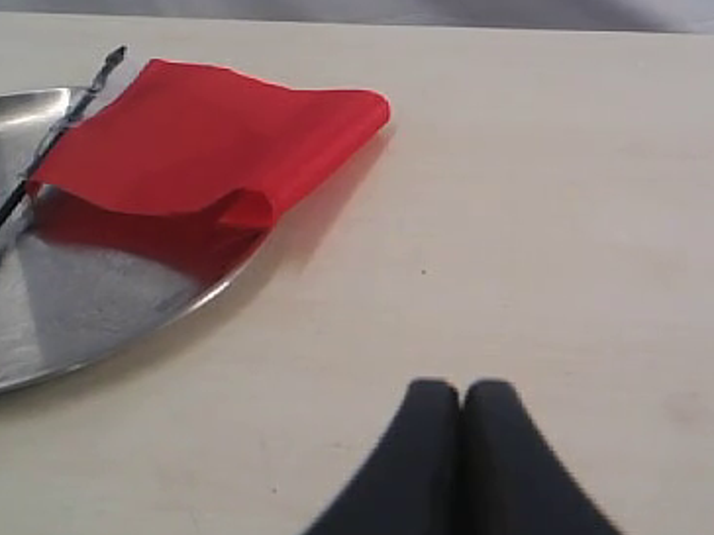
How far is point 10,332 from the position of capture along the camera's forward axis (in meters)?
0.424

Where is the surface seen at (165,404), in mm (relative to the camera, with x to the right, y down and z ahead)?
(-73, 52, 385)

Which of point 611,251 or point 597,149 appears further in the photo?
point 597,149

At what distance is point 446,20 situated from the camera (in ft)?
3.737

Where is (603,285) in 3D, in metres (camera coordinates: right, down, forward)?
(0.110, 0.008, 0.425)

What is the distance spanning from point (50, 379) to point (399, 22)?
848 mm

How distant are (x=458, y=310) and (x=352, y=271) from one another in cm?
5.7

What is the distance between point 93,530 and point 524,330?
0.593 ft

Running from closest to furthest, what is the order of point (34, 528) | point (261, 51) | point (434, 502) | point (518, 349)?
point (434, 502) < point (34, 528) < point (518, 349) < point (261, 51)

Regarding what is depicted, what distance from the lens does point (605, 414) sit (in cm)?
36.2

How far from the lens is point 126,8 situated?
1.212m

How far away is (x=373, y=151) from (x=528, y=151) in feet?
0.282

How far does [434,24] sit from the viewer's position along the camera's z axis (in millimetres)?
1145

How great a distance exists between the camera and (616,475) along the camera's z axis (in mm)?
339

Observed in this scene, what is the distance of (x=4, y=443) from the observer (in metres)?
0.375

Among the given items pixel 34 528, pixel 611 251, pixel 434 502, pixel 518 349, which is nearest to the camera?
pixel 434 502

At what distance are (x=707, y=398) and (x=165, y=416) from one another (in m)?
0.206

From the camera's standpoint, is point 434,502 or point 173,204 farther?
point 173,204

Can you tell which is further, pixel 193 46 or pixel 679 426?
pixel 193 46

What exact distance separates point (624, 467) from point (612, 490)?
1.2 cm

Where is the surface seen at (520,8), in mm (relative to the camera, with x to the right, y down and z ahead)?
(193, -305, 1113)

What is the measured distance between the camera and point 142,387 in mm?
394

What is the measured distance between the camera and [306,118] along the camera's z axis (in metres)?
0.517
